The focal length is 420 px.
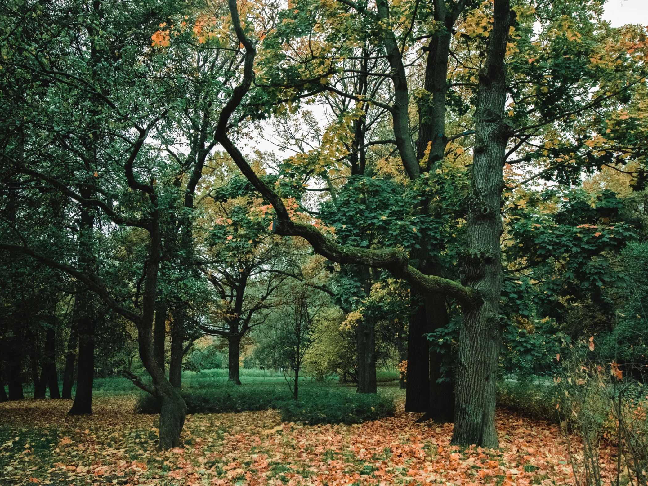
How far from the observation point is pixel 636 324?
15168mm

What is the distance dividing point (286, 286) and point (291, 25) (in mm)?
18000

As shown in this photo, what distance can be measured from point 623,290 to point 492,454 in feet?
52.5

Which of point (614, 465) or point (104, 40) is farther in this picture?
point (104, 40)

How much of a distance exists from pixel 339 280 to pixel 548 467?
22.4ft

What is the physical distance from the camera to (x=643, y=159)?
26.7 feet

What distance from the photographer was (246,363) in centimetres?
6041

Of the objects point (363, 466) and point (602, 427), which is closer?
point (363, 466)

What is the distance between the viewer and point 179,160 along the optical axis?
13007 mm

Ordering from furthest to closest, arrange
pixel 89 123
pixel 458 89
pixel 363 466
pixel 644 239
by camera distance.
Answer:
pixel 644 239, pixel 458 89, pixel 89 123, pixel 363 466

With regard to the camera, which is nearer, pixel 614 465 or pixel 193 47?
pixel 614 465

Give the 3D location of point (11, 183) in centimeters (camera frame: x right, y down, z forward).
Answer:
(-589, -112, 770)

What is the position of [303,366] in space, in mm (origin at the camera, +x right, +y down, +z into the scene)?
(-1339, 7812, 26625)

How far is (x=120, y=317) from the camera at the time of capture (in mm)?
13269

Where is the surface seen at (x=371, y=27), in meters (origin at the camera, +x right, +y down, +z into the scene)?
(1.03, -4.75, 9.29)

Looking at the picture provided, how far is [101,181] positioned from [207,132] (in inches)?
139

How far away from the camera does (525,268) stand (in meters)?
9.74

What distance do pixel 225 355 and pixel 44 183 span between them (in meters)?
46.7

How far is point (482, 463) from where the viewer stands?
5.40 m

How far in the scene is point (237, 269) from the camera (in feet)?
71.7

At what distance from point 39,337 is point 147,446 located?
9.55 meters

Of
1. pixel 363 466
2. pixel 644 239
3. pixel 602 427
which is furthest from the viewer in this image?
pixel 644 239

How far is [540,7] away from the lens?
11.7 m
